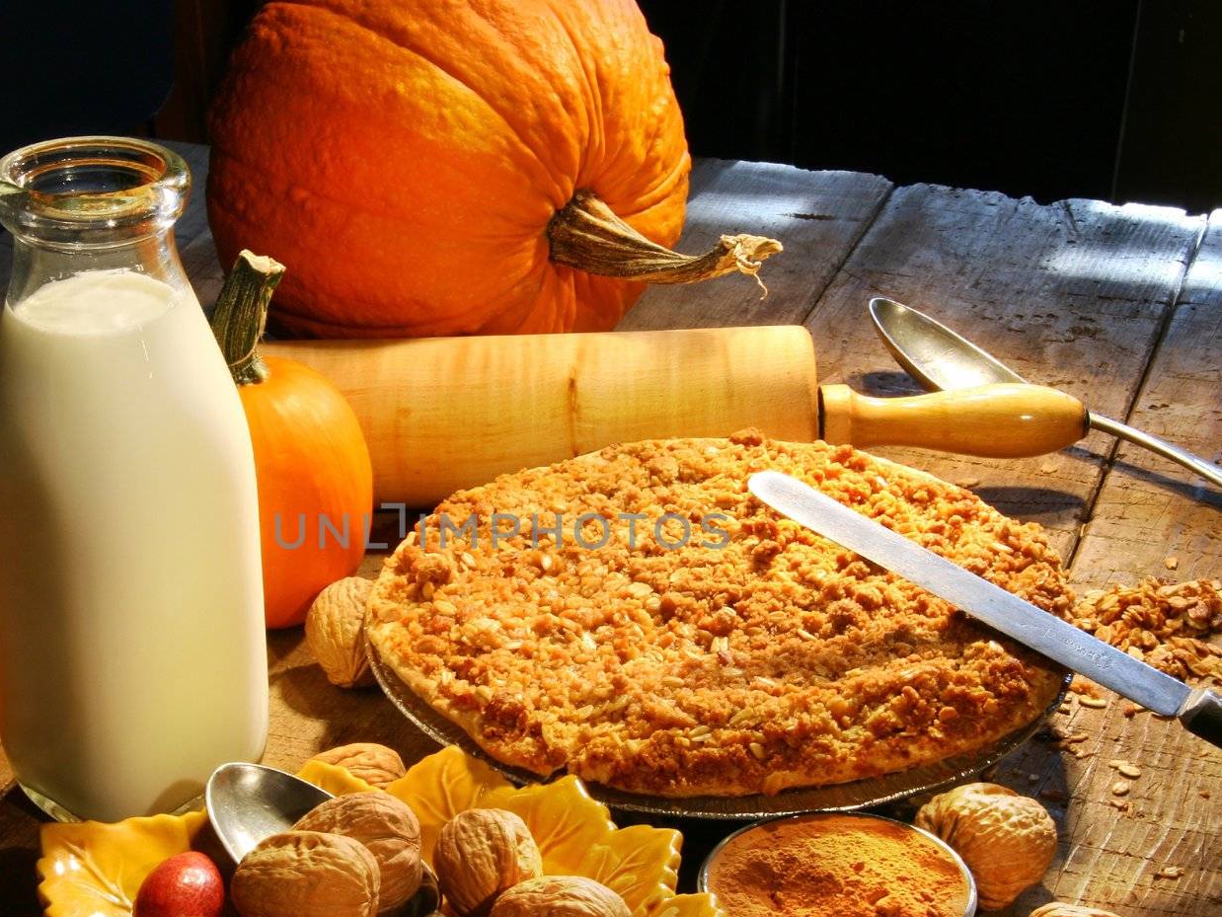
<question>Say which is more distant from the camera: the wooden rolling pin seen at (559, 402) or the glass milk bottle seen at (115, 497).</question>
<answer>The wooden rolling pin</answer>
<question>In person, which is bigger, the small orange pumpkin seen at (295, 453) or the crumble topped pie seen at (708, 623)?</question>
<answer>The crumble topped pie</answer>
